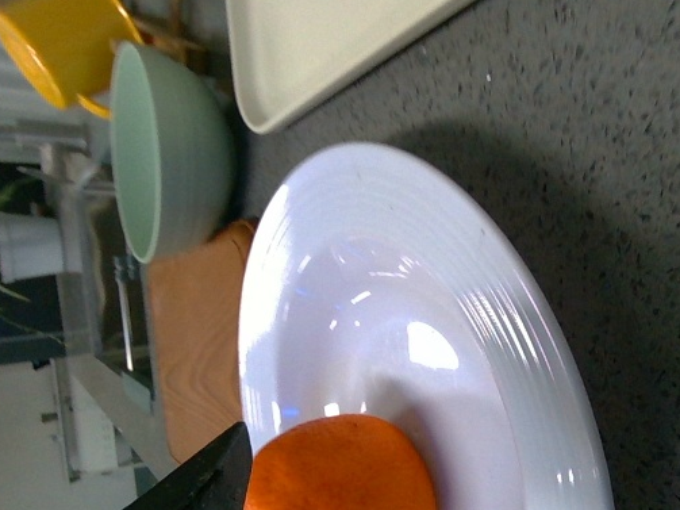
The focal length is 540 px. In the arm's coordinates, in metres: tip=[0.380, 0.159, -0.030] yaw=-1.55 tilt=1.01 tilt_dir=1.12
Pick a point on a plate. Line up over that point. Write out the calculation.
Plate: at (550, 433)
Going straight down, the gripper lands at: (559, 411)
Gap right in the picture ≈ -0.003 m
Gap up in the picture ≈ -0.006 m
Picture right, in the arm's axes = (cos(yaw), sin(yaw)) = (cos(-1.55), sin(-1.55)) = (0.021, -1.000)
Picture up, in the arm's axes = (-sin(yaw), cos(yaw)) = (1.000, 0.021)
Move = gap right × picture right + gap up × picture up = -0.003 × (0.021, -1.000) + (-0.006) × (1.000, 0.021) = (-0.006, 0.003) m
Target = tip + move = (0.380, 0.159) + (-0.006, 0.003) = (0.374, 0.162) m
Distance to move = √((-0.006)² + 0.003²) = 0.007 m
Lined up before the move (within 0.02 m)? 0.007 < 0.02, so yes
